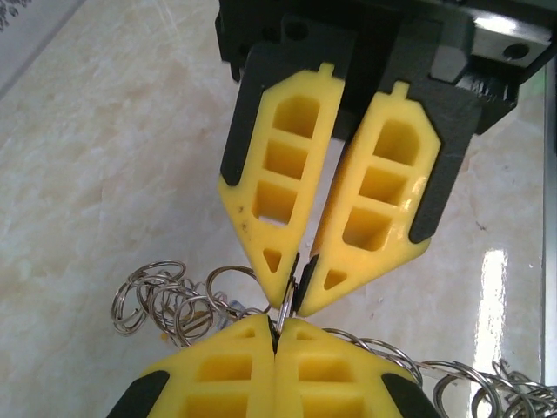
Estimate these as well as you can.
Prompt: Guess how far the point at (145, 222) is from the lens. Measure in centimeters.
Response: 36.7

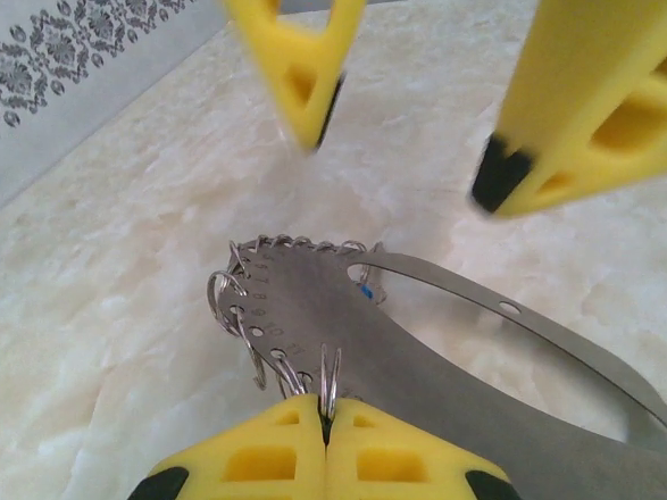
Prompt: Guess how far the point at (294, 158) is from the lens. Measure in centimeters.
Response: 32.7

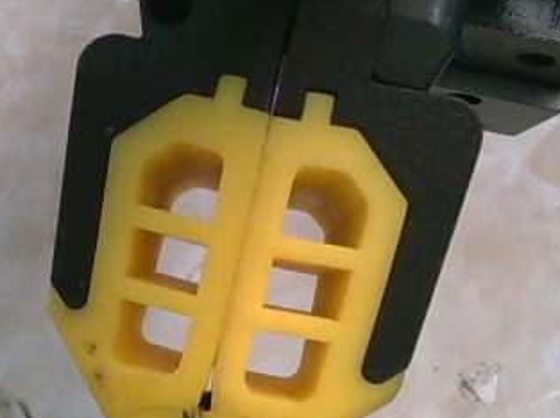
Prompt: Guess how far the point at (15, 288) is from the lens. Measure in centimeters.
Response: 28.9

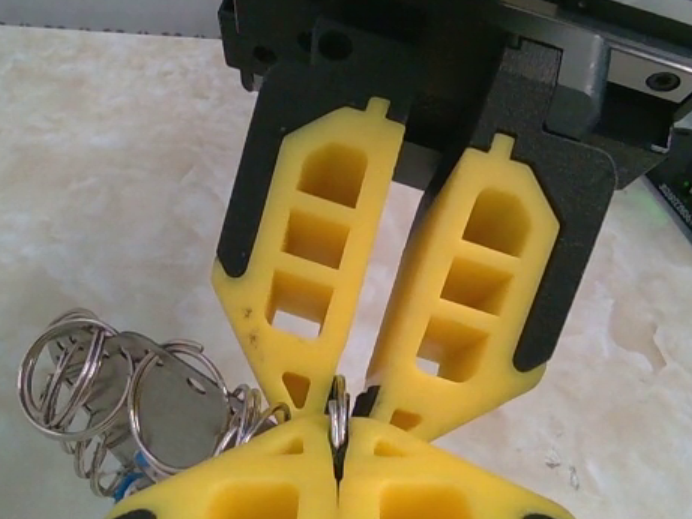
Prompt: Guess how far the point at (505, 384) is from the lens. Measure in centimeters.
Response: 10.5

